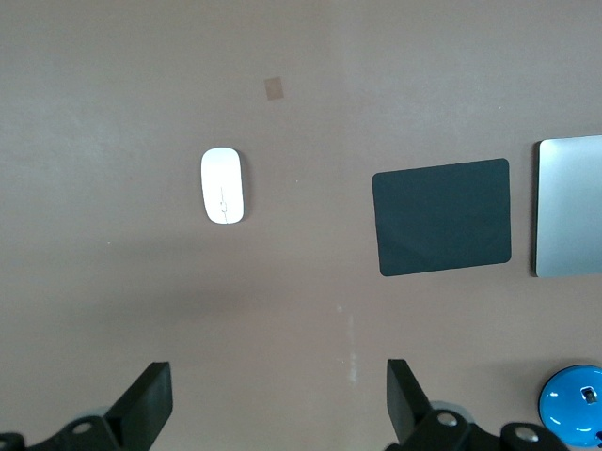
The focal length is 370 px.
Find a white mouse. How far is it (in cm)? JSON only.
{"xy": [220, 162], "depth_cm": 53.5}
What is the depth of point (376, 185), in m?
0.549
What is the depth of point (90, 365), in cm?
60.9
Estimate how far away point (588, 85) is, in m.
0.519
